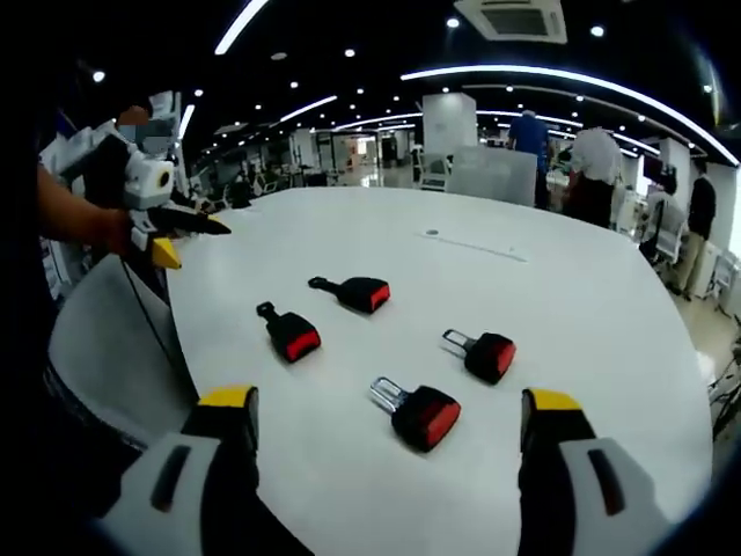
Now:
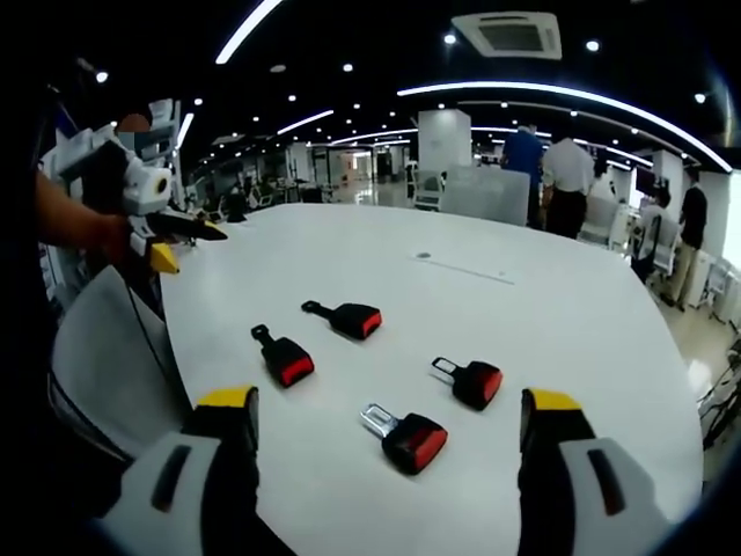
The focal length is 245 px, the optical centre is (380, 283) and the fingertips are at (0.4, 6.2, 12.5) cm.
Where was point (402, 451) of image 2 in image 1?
[413, 427]
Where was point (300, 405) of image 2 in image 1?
[306, 380]
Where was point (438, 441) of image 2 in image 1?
[450, 416]
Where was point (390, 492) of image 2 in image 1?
[400, 471]
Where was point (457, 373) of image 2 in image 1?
[469, 346]
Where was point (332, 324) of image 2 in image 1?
[339, 299]
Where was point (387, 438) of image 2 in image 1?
[396, 413]
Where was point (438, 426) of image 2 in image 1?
[450, 399]
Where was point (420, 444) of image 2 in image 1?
[432, 419]
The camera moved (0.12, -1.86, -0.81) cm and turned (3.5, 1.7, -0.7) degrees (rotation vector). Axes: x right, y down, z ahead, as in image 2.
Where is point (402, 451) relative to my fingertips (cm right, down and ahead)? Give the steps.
In image 1: (413, 427)
Lens distortion: too large to triangulate
Estimated depth ~ 17.3 cm
Right of the camera ~ 1.9 cm
Down from the camera ~ 14.4 cm
From the fingertips = (right, down, depth) - fingertips = (1.9, 14.4, 17.3) - (0.4, 6.2, 12.5) = (1.5, 8.2, 4.8) cm
Between the fingers? no
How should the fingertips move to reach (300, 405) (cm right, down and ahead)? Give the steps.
In image 1: (306, 380)
Lens distortion: too large to triangulate
Estimated depth ~ 24.6 cm
Right of the camera ~ -9.2 cm
Down from the camera ~ 14.1 cm
From the fingertips = (right, down, depth) - fingertips = (-9.2, 14.1, 24.6) - (0.4, 6.2, 12.5) = (-9.6, 7.9, 12.1) cm
Between the fingers? no
